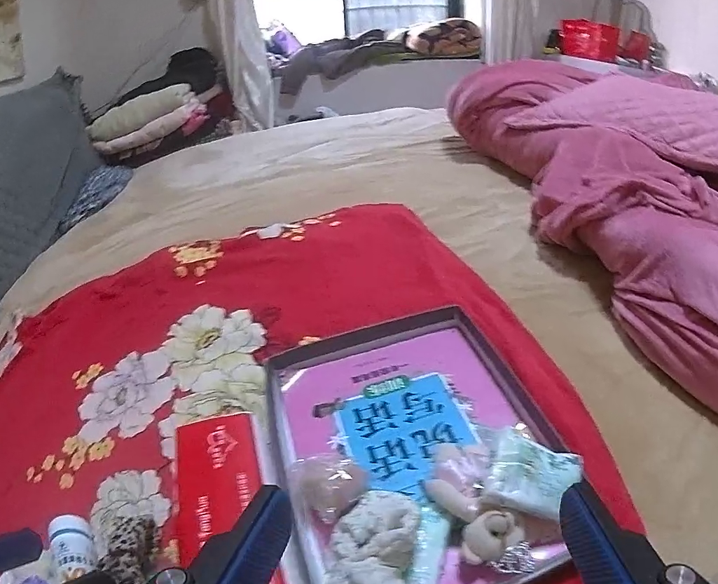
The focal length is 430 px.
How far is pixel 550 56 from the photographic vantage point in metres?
2.609

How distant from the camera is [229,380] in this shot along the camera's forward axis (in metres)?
0.486

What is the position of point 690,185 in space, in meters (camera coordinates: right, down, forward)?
(0.431, -0.170, 0.444)

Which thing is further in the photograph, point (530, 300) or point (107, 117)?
point (107, 117)

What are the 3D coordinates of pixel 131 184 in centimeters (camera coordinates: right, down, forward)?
(-88.0, -44.4, 146.2)

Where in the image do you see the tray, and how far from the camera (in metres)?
(363, 334), 0.477 metres

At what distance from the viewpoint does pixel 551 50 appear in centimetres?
263.0

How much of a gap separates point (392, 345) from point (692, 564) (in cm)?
38.2

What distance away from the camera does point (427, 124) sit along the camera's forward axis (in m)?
1.470

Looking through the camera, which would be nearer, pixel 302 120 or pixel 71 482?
pixel 71 482

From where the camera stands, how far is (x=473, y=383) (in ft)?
1.378

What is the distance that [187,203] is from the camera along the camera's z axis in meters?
1.089

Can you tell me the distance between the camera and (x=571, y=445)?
12.84 inches

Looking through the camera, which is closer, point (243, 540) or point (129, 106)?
point (243, 540)

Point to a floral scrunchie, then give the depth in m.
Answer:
(374, 558), 0.234 m

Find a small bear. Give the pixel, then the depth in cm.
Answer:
(489, 533), 25.1 cm

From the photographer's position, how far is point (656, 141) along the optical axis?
0.617 metres

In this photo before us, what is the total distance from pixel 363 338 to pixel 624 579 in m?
0.423

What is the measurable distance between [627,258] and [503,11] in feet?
9.416

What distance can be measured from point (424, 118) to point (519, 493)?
1.577 meters
